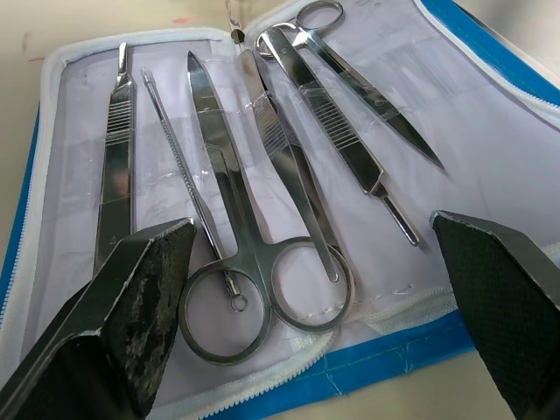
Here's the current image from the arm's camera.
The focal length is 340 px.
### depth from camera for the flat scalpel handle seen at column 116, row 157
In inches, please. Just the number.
4.7

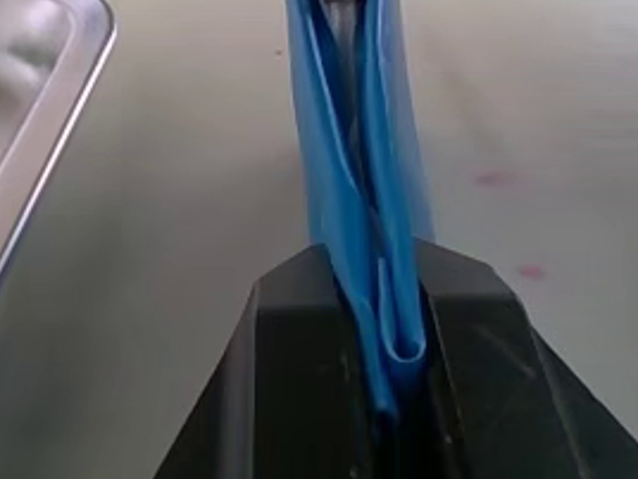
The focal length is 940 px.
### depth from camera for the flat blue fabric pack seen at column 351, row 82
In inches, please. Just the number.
3.9

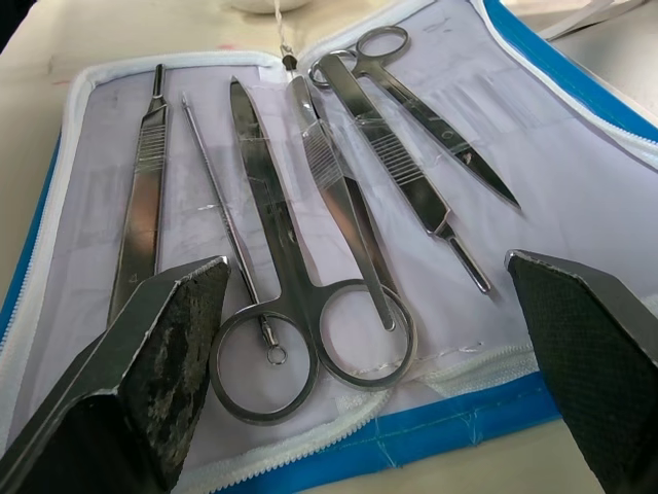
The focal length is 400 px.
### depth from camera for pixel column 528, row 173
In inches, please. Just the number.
4.4

